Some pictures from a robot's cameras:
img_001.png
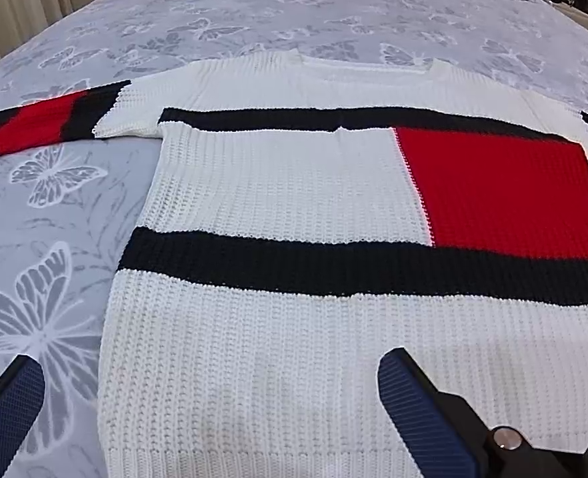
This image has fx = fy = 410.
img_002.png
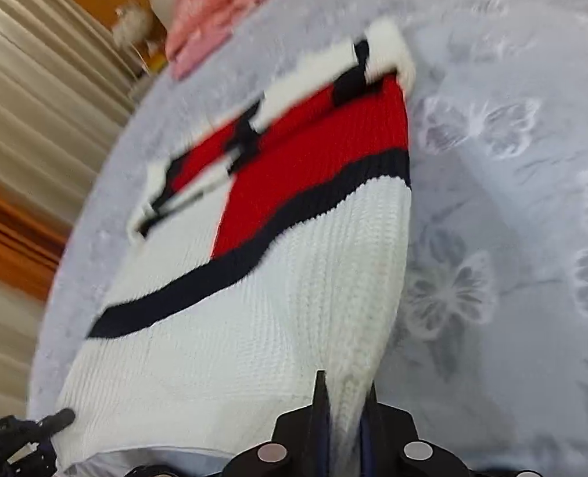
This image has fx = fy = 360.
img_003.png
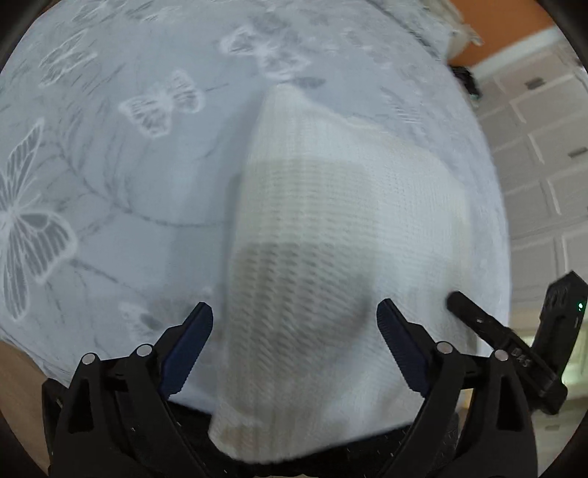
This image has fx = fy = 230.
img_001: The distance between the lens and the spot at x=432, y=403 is 8.8 centimeters.
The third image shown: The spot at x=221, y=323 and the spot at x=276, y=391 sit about 5.5 centimeters from each other.
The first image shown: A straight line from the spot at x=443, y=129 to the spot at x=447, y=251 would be 17.5 centimeters long.
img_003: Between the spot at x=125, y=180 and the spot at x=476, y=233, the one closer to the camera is the spot at x=125, y=180.
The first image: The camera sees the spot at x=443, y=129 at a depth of 40.0 centimeters.
